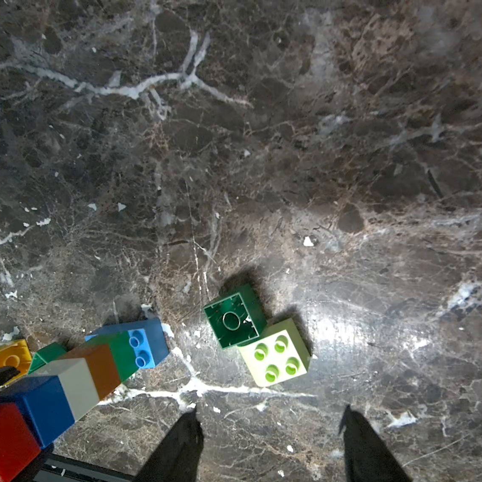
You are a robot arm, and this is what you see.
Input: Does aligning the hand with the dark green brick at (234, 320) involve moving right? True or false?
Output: false
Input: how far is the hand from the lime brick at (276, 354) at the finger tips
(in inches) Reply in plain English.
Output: Straight-line range from the fingertips to the lime brick at (276, 354): 3.8 in.
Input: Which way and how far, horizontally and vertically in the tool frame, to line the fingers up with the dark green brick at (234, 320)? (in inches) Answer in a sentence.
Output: In the tool frame, pointing the fingers straight at the dark green brick at (234, 320) calls for a shift of 1.0 in to the left and 1.4 in down.
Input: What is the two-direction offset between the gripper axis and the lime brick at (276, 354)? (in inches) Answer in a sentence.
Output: Aligning the claw with the lime brick at (276, 354) in the gripper's own frame takes 0.2 in to the right and 2.0 in down.
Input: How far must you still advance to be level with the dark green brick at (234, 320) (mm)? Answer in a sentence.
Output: Along the tool axis, the dark green brick at (234, 320) sits beyond the tool tip by 99 mm.
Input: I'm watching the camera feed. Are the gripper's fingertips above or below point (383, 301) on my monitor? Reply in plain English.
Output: In the photo, the gripper's fingertips are below point (383, 301).
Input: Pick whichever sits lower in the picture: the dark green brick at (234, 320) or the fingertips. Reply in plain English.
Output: The fingertips are lower in the picture.
